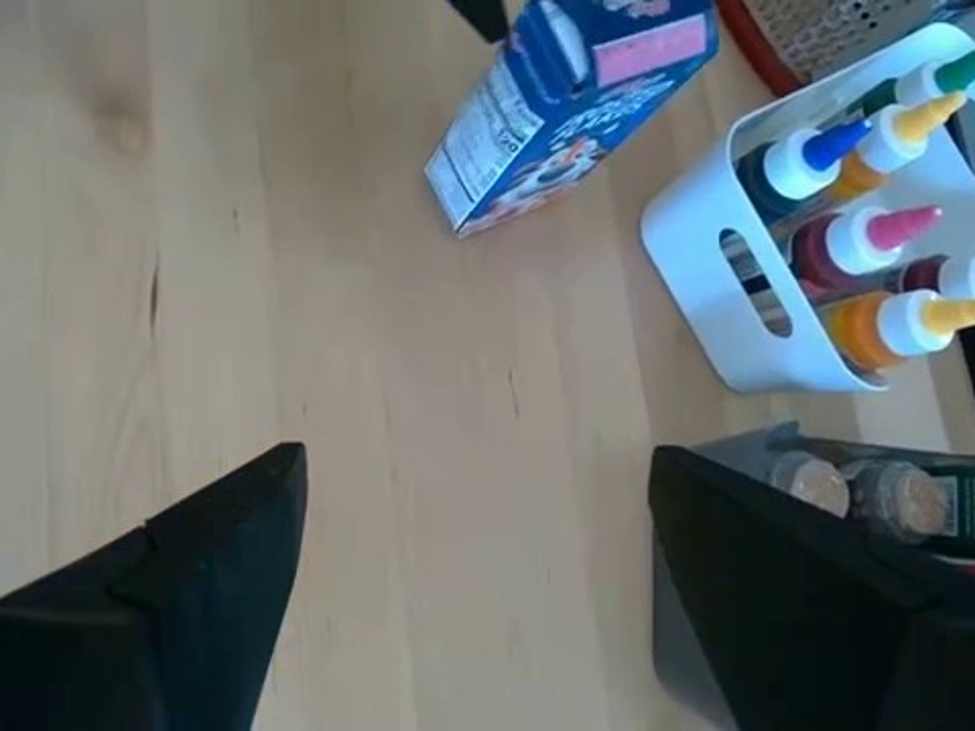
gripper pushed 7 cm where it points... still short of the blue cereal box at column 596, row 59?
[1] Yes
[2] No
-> [1] Yes
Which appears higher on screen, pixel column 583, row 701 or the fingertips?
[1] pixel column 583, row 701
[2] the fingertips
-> [2] the fingertips
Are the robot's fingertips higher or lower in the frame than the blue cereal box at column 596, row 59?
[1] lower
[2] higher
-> [1] lower
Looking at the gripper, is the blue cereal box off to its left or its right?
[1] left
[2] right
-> [2] right
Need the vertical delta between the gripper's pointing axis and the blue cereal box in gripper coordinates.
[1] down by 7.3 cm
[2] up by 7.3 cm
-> [2] up by 7.3 cm
